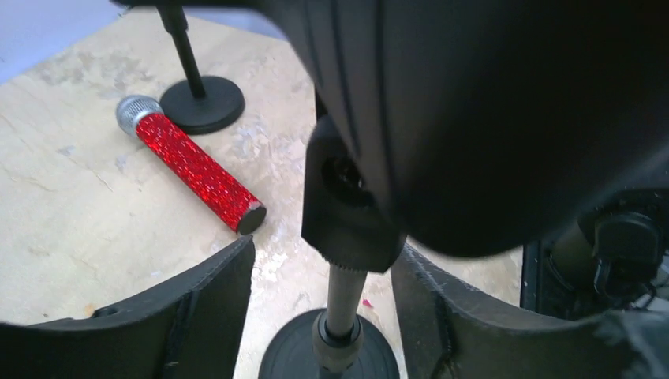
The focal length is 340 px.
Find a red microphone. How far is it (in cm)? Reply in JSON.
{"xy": [145, 124], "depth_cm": 37.7}
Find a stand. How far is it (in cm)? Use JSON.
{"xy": [203, 104], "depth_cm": 43.6}
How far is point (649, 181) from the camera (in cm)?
21.5
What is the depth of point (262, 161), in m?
0.404
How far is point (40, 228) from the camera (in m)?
0.334
